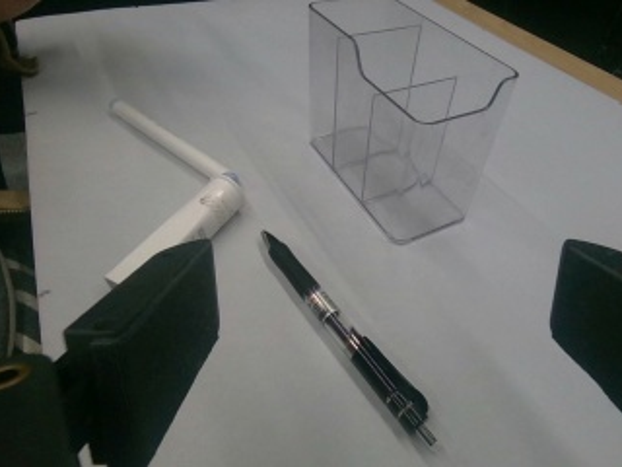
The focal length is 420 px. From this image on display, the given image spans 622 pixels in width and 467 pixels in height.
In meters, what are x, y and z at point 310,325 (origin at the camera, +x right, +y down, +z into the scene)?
(0.000, 0.048, 0.222)

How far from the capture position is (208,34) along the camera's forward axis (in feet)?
1.56

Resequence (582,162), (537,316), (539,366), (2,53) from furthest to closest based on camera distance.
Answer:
(2,53)
(582,162)
(537,316)
(539,366)

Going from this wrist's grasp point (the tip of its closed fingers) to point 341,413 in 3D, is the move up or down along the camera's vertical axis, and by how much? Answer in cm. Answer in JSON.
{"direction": "down", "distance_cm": 7.5}

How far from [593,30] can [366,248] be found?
63.10 inches

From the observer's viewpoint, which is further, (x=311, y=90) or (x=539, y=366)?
(x=311, y=90)

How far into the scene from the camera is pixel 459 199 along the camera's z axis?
257 mm

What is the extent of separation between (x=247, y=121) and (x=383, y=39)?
5.59 inches

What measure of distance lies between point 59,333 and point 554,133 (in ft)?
1.28

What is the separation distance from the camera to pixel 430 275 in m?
0.25

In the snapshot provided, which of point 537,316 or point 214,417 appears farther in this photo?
point 537,316

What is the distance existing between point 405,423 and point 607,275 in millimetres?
132

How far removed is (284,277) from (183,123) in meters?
0.18

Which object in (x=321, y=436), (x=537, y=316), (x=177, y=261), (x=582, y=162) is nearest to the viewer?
(x=177, y=261)

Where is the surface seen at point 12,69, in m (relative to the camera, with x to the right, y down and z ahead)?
(-0.264, -0.146, 0.391)

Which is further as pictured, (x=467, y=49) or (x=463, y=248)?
(x=463, y=248)

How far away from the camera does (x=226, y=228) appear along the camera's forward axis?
27.0 centimetres

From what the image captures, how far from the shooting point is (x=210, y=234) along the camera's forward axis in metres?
0.25

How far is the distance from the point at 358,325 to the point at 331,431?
55 mm

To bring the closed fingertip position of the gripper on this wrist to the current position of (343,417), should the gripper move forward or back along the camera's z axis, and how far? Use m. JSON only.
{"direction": "forward", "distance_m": 0.078}

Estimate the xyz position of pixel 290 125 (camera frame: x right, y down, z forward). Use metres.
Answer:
(-0.016, -0.090, 0.353)

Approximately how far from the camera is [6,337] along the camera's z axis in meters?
0.25

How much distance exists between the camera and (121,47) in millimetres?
444

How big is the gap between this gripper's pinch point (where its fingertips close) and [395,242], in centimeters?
15.6

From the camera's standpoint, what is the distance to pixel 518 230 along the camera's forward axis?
0.894 feet

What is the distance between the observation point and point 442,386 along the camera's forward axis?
199 mm

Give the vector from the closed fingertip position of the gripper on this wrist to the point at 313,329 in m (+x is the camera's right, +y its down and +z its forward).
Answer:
(-0.015, 0.043, 0.109)
